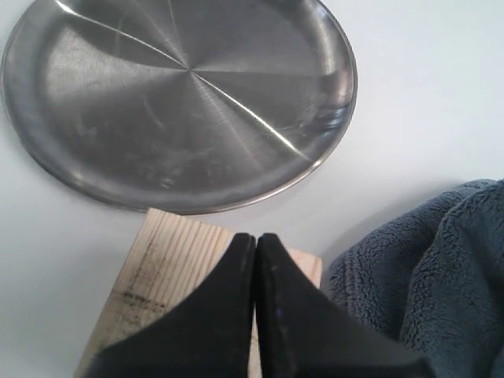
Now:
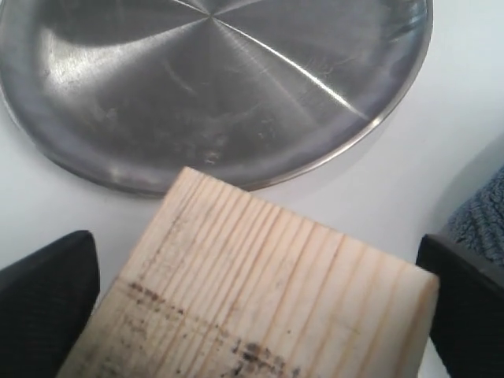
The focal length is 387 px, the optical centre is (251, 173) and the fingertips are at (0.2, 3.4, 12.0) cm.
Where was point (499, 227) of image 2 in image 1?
[357, 273]
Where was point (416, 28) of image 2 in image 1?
[340, 117]
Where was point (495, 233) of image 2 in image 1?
[354, 276]
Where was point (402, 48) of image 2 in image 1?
[328, 128]
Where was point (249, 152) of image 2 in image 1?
[197, 184]
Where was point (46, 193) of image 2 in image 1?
[26, 189]
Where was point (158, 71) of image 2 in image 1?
[137, 104]
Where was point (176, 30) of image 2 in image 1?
[158, 74]
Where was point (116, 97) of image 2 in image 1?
[98, 118]
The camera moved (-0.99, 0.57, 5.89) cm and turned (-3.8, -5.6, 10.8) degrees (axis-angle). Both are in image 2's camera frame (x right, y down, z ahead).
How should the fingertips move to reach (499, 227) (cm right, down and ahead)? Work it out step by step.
Match in image 1: (357, 273)
Lens distortion: small
Without the rotation = (357, 273) rotated by (3.8, 5.6, -10.8) degrees = (412, 224)
Parallax in x = 412 - 499 = -87 px
Pixels from centre = 412 - 251 = 161 px
Depth = (focal length * move right - pixels from centre * move ahead) / parallax = (387 * (-0.99) - 161 * 5.89) / (-87) = (-383.13 - 948.29) / (-87) = -1331.42 / (-87) = 15.3 cm
Right of the camera = (x - centre x) * depth / focal length = (499 - 251) * 15.3 / 387 = 9.8 cm
Down from the camera = (y - centre y) * depth / focal length = (227 - 173) * 15.3 / 387 = 2.1 cm
From the fingertips = (right, down, depth) - fingertips = (9.8, 2.1, 15.3) - (0.2, 3.4, 12.0) = (9.6, -1.3, 3.3) cm
Between the fingers? no
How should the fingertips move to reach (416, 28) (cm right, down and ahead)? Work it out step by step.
Match in image 1: (340, 117)
Lens distortion: small
Without the rotation = (340, 117) rotated by (3.8, 5.6, -10.8) degrees = (367, 69)
Parallax in x = 367 - 416 = -49 px
Pixels from centre = 367 - 251 = 116 px
Depth = (focal length * move right - pixels from centre * move ahead) / parallax = (387 * (-0.99) - 116 * 5.89) / (-49) = (-383.13 - 683.24) / (-49) = -1066.37 / (-49) = 21.8 cm
Right of the camera = (x - centre x) * depth / focal length = (416 - 251) * 21.8 / 387 = 9.3 cm
Down from the camera = (y - centre y) * depth / focal length = (28 - 173) * 21.8 / 387 = -8.2 cm
From the fingertips = (right, down, depth) - fingertips = (9.3, -8.2, 21.8) - (0.2, 3.4, 12.0) = (9.1, -11.6, 9.8) cm
Between the fingers? no
